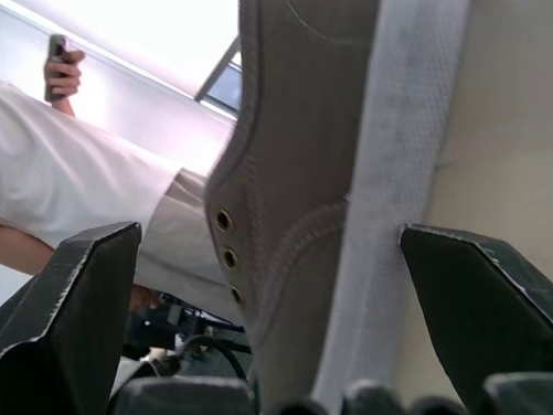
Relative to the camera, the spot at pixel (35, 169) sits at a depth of 37 in.
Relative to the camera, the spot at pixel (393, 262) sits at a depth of 4 in.
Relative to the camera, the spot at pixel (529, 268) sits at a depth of 3 in.
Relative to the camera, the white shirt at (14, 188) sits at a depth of 36 in.
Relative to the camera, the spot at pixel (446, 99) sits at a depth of 4 in.
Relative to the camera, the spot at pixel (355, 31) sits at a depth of 4 in.
